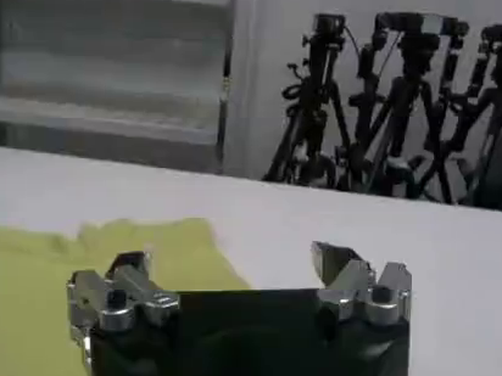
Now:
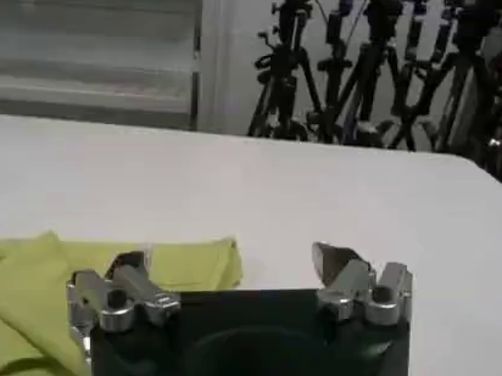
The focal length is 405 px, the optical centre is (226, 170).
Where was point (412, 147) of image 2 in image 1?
[445, 185]
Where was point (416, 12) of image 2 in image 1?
[452, 46]
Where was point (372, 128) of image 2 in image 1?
[403, 163]
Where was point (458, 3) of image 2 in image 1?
[499, 38]
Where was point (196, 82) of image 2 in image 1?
[224, 111]
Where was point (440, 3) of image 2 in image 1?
[477, 37]
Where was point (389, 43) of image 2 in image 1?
[423, 77]
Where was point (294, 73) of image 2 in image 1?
[324, 107]
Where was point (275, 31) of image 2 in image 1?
[305, 62]
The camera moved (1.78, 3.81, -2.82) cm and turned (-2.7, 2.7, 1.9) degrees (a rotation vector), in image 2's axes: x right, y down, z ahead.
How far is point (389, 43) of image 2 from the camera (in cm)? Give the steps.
Match in image 1: (423, 77)
Lens distortion: small
Without the rotation = (423, 77) rotated by (2.7, -2.7, -1.9) degrees = (399, 53)
Disparity in x = 399 - 389 = 10 px
Pixels from centre = 399 - 226 = 173 px
Depth = (focal length * move right - pixels from centre * move ahead) / disparity = (405 * 1.78 - 173 * (-2.82)) / 10 = (720.9 - (-487.86)) / 10 = 1208.76 / 10 = 120.9 cm
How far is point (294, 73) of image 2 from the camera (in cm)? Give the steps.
Match in image 1: (324, 107)
Lens distortion: small
Without the rotation = (324, 107) rotated by (2.7, -2.7, -1.9) degrees = (302, 85)
Disparity in y = 85 - 73 = 12 px
Pixels from centre = 85 - 170 = -85 px
Depth = (focal length * move down - pixels from centre * move ahead) / disparity = (405 * 3.81 - (-85) * (-2.82)) / 12 = (1543.05 - 239.7) / 12 = 1303.35 / 12 = 108.6 cm
